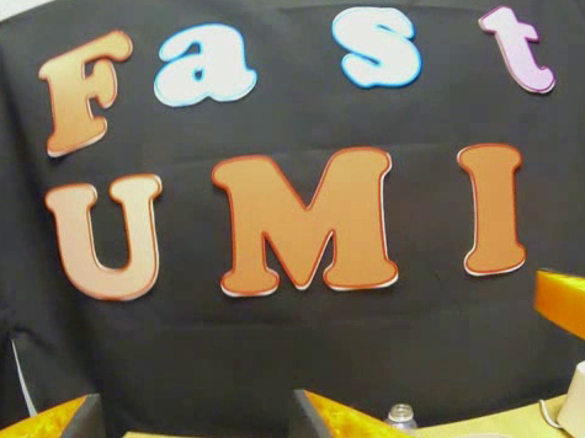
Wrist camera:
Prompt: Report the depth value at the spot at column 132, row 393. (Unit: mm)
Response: about 852 mm

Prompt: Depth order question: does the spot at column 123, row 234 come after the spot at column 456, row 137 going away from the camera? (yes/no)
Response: yes

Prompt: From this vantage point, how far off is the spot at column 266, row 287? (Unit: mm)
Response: about 778 mm

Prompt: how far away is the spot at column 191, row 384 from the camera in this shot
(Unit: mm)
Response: about 817 mm

